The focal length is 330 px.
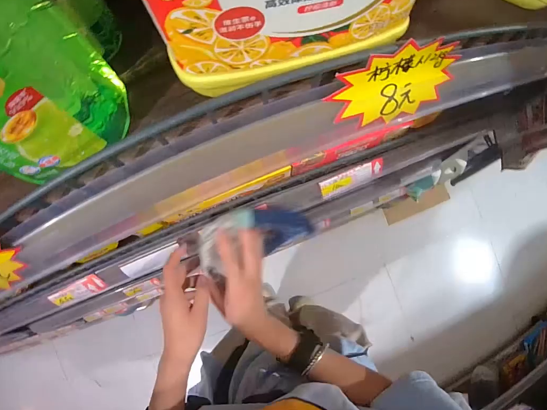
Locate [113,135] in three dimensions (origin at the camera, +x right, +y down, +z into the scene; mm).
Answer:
(-101, -45, 187)

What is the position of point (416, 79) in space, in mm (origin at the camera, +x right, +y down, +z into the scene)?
(101, -91, 207)

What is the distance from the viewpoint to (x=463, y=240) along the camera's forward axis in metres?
1.438

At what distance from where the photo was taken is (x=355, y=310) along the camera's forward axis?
1404 mm

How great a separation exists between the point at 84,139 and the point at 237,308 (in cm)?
29.7

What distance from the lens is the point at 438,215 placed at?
1.459 meters

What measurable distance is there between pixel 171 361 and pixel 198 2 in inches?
14.38

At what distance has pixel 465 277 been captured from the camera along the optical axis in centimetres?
142.9

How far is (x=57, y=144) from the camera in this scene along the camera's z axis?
6.11 inches

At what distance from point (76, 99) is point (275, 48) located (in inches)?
4.31

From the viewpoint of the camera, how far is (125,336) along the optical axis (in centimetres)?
140.2

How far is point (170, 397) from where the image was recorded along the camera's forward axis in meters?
0.334

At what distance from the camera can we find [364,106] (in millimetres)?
214

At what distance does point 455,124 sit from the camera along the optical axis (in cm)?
42.8

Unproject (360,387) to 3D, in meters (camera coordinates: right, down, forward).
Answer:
(0.110, 0.229, 0.359)

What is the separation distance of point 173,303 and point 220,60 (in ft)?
0.996
